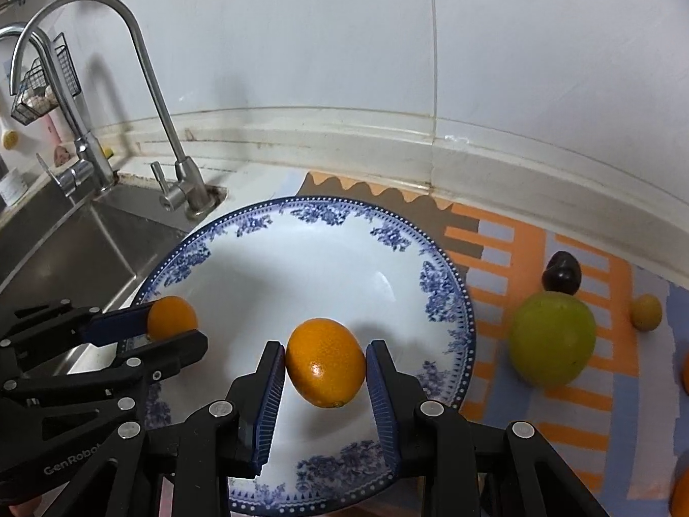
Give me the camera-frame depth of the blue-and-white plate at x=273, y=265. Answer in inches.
About 8.4 inches.
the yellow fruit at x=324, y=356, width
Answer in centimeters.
About 2.9 centimeters.
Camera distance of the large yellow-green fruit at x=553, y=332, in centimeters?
About 11.0 centimeters.
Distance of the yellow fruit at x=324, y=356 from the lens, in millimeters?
About 110 millimeters.
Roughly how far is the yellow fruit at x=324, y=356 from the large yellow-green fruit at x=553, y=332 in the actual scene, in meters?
About 0.102 meters.
